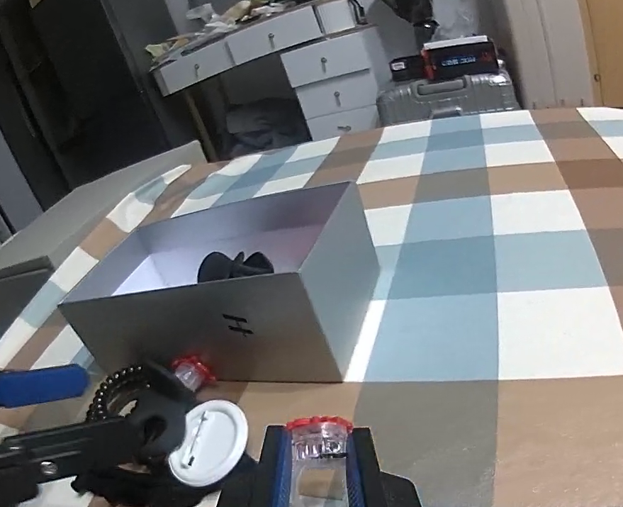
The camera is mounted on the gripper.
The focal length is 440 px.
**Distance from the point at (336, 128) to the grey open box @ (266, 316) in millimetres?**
1704

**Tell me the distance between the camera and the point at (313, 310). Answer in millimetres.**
184

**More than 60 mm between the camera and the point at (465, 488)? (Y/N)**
Y

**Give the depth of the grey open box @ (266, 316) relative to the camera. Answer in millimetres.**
195

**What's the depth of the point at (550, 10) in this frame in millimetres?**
1206

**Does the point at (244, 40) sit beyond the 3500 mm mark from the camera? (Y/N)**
N

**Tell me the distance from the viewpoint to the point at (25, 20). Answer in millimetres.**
1877

